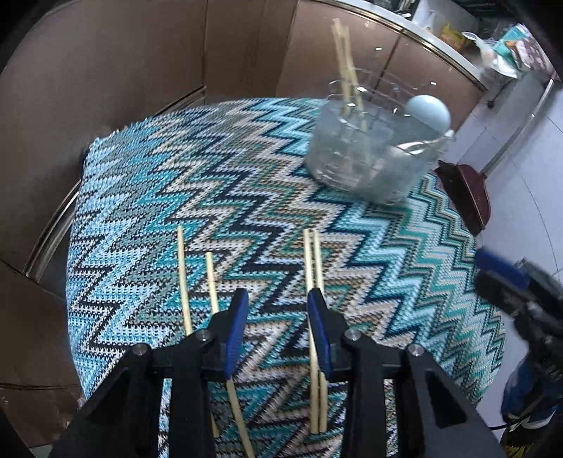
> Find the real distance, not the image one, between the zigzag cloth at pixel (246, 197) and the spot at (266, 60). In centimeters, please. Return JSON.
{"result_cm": 78.3}
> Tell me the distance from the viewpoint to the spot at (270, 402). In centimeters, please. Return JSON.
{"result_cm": 13.8}
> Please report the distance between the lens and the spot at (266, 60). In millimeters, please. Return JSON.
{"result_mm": 647}
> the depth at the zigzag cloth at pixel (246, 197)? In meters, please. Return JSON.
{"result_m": 0.225}
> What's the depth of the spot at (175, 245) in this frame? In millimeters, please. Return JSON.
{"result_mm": 187}
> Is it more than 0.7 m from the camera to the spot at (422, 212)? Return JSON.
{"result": false}
